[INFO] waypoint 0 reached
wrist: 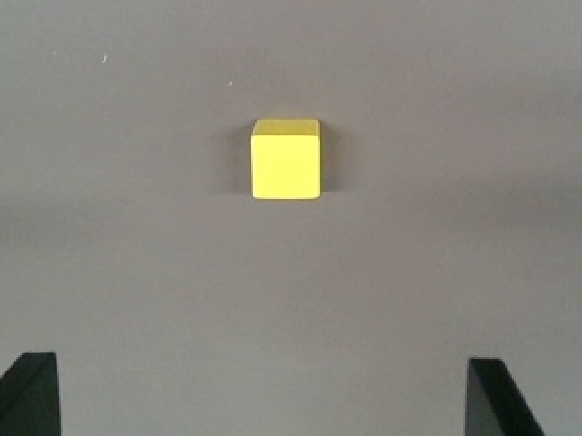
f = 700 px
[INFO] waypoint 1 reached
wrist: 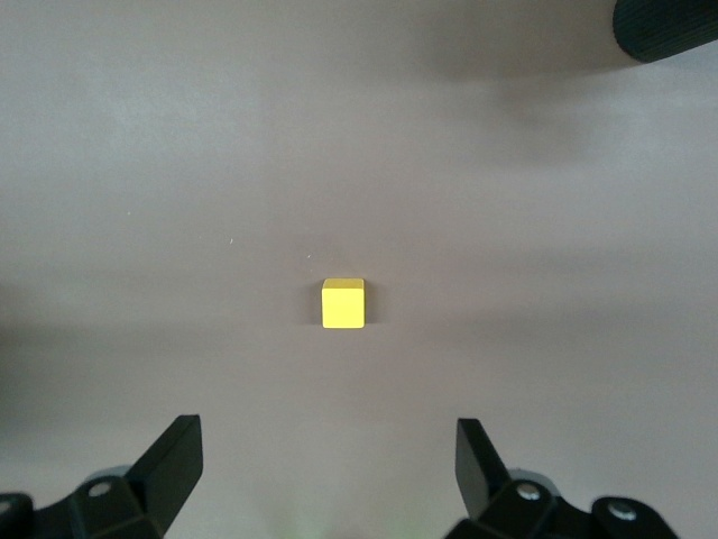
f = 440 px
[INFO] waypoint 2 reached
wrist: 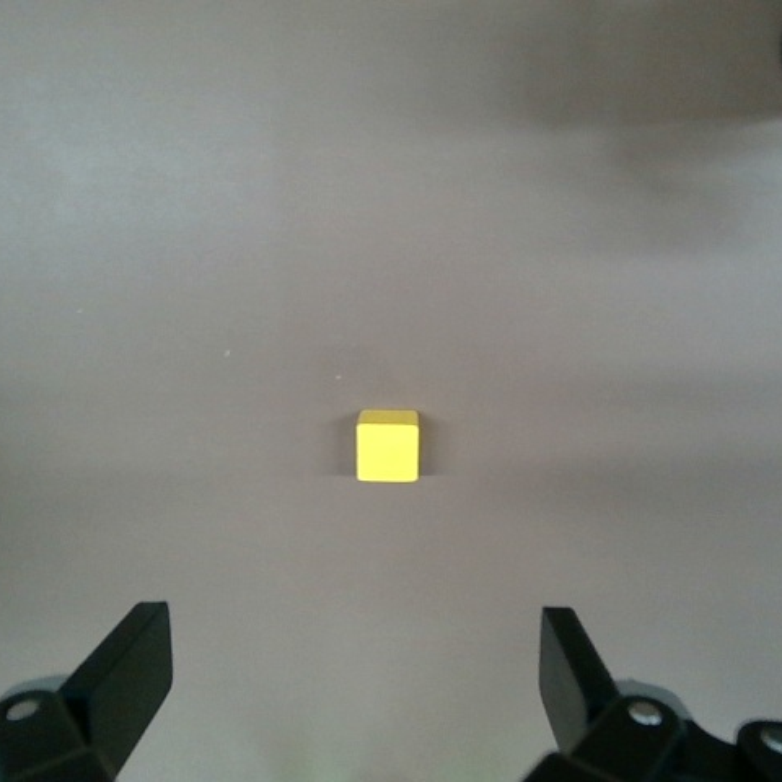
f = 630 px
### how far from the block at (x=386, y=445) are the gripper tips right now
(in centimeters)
34.8 centimetres

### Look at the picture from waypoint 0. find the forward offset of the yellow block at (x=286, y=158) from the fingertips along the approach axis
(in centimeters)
33.9 centimetres

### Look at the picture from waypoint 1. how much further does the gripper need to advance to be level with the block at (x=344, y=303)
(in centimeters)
34.4 centimetres

